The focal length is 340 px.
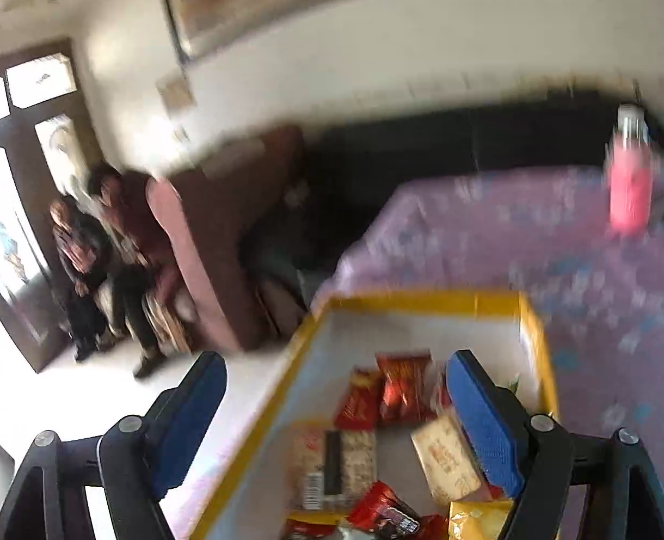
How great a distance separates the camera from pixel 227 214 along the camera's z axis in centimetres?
135.6

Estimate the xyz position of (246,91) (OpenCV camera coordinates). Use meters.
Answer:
(-0.545, -1.129, 1.870)

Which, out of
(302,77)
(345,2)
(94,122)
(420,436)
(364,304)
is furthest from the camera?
(94,122)

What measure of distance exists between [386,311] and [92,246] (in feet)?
7.148

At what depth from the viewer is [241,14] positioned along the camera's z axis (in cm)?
156.5

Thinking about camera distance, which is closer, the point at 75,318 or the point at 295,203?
the point at 295,203

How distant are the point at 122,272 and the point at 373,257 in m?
1.503

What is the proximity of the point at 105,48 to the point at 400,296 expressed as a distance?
3.296 m

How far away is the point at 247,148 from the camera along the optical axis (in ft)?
4.732

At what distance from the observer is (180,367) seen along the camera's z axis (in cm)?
159.3

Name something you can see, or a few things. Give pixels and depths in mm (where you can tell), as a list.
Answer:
- beige packet (447, 457): 202 mm
- shallow yellow tray (422, 299): 361 mm
- yellow packet (471, 532)

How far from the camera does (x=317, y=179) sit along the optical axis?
5.650 feet

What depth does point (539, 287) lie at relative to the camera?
361mm

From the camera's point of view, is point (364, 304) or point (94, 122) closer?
point (364, 304)

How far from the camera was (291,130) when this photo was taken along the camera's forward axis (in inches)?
69.85

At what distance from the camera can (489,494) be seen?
16.9cm

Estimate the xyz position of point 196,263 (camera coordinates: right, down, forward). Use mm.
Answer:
(-556, -26, 1296)

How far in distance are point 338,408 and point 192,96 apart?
2410 mm
